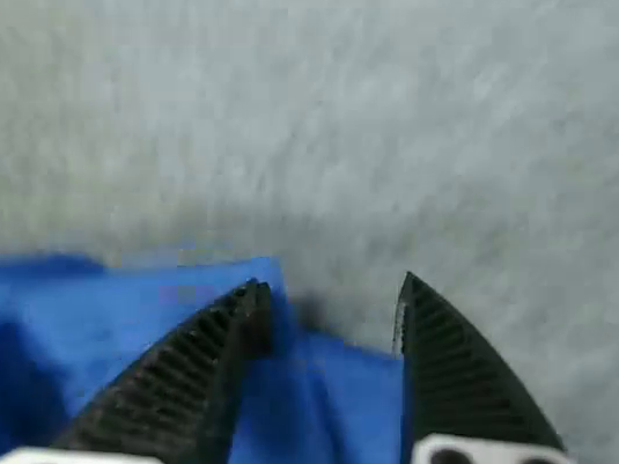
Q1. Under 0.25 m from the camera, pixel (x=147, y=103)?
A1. Yes

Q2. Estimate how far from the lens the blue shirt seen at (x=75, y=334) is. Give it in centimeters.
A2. 14.7 cm

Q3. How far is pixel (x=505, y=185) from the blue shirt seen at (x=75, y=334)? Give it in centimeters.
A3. 12.7 cm

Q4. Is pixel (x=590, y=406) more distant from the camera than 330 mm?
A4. No

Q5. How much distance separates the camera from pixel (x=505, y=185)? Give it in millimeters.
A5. 148 mm

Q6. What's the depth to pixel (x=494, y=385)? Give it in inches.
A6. 3.8 in

